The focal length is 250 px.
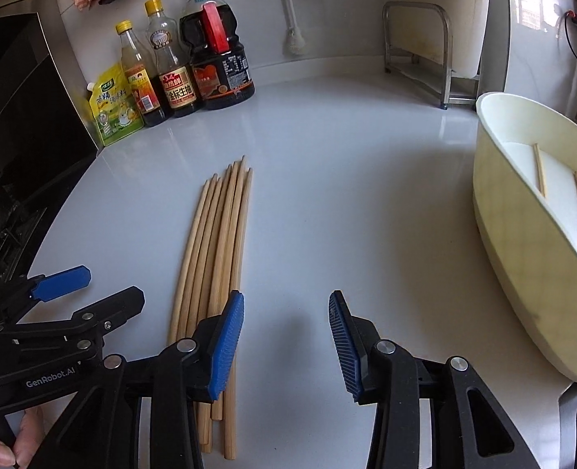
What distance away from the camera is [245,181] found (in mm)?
233

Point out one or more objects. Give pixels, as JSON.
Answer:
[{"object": "basin", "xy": [520, 272]}]

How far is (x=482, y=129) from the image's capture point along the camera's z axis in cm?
11.5

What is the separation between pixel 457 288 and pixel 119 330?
0.24m

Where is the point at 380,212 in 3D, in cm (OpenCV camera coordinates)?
(7.1, -1.7, 18.4)

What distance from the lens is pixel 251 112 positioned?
0.35 meters

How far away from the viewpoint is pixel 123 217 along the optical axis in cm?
24.3

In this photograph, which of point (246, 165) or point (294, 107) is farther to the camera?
point (294, 107)

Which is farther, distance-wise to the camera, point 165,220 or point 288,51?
point 288,51

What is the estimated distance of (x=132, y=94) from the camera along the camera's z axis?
1.220 feet

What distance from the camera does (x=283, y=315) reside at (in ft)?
0.48

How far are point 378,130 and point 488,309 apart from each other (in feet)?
0.74

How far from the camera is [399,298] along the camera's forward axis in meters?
0.14

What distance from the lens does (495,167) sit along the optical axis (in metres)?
0.10

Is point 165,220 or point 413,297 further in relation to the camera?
point 165,220

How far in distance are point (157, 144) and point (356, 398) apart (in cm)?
42.9

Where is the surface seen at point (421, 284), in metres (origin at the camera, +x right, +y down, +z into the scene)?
(0.084, 0.031, 0.141)

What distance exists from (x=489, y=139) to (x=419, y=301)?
108mm
